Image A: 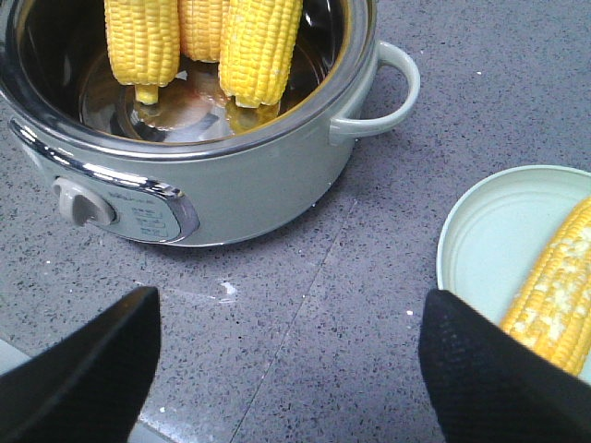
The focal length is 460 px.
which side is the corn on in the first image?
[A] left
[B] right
[A] left
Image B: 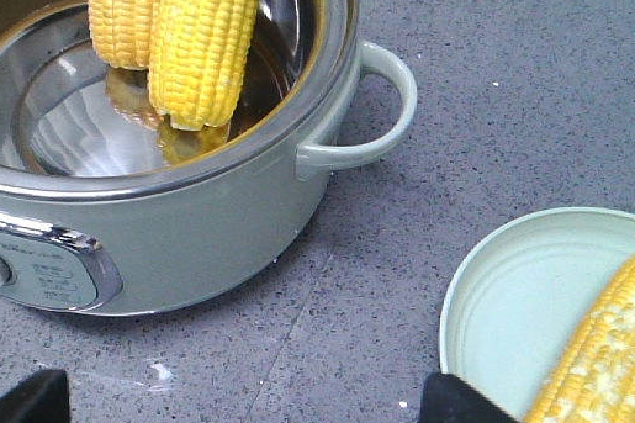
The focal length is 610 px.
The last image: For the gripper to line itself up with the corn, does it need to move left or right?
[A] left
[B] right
[A] left
